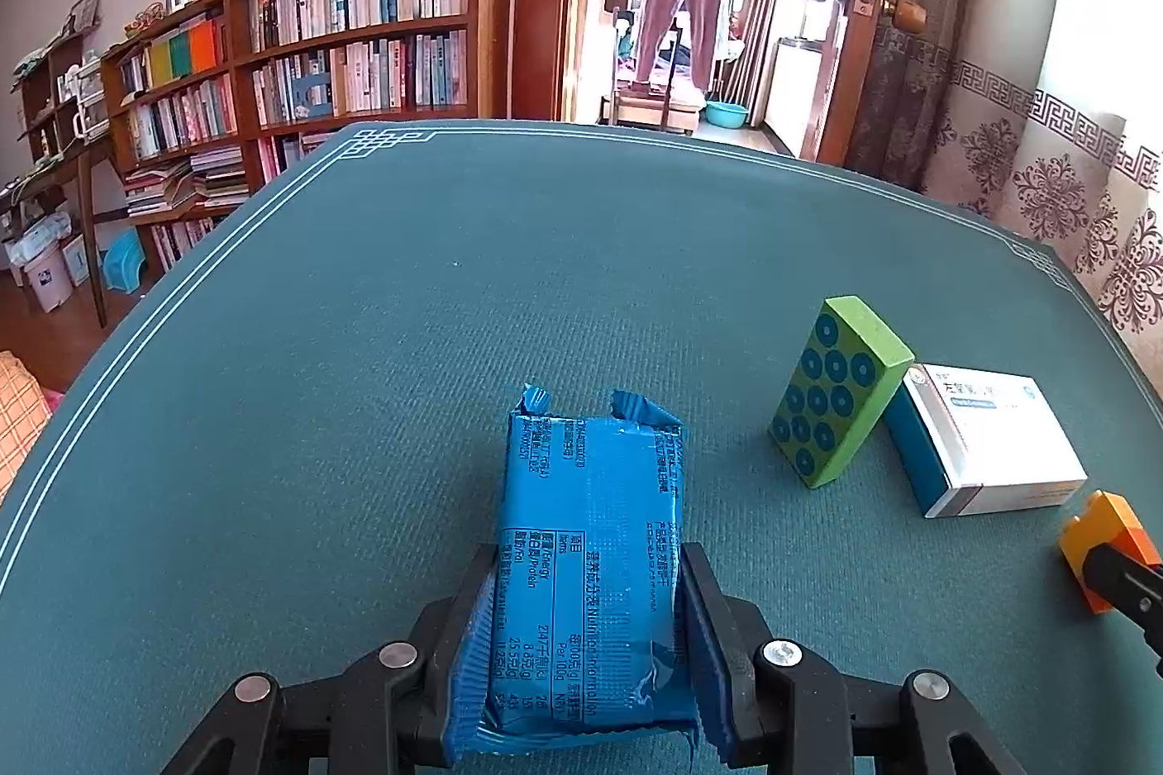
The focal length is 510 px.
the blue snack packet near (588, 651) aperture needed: 4 centimeters
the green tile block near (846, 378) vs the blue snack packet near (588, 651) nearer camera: The blue snack packet
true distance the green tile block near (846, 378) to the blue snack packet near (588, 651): 10 centimeters
